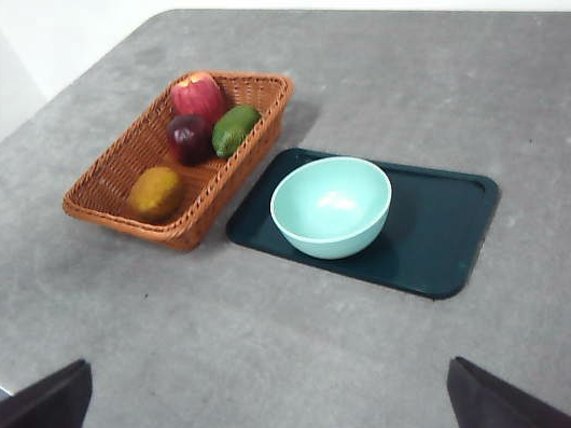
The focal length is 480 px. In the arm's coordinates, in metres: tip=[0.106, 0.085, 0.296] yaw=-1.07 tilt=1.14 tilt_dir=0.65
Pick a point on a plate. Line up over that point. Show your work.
Plate: pixel (432, 226)
Where the gripper would land: below the picture
Offset right in the picture: about 0.091 m
Offset up in the picture: about 0.301 m
Picture right, in the arm's axes = (cos(yaw), sin(yaw)) = (cos(-1.07), sin(-1.07)) = (0.480, -0.877)
Picture up, in the arm's axes = (-sin(yaw), cos(yaw)) = (0.877, 0.480)
Move = offset right * picture right + offset up * picture up = 0.091 * (0.480, -0.877) + 0.301 * (0.877, 0.480) = (0.308, 0.065) m
Target = tip + move = (0.106, 0.085) + (0.308, 0.065) = (0.414, 0.150) m
Length of the move = sqrt(0.308^2 + 0.065^2) = 0.315 m
Lined up already (within 0.02 m)? 0.315 >= 0.02, so no
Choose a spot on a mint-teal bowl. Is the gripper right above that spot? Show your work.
Mint-teal bowl: pixel (330, 205)
Where the gripper would land: below the picture
Offset right in the picture: about -0.007 m
Offset up in the picture: about 0.345 m
Picture right, in the arm's axes = (cos(yaw), sin(yaw)) = (cos(-1.07), sin(-1.07)) = (0.480, -0.877)
Picture up, in the arm's axes = (-sin(yaw), cos(yaw)) = (0.877, 0.480)
Move = offset right * picture right + offset up * picture up = -0.007 * (0.480, -0.877) + 0.345 * (0.877, 0.480) = (0.299, 0.172) m
Target = tip + move = (0.106, 0.085) + (0.299, 0.172) = (0.405, 0.257) m
Length of the move = sqrt(0.299^2 + 0.172^2) = 0.345 m
Lined up (within 0.02 m)? 0.345 >= 0.02, so no
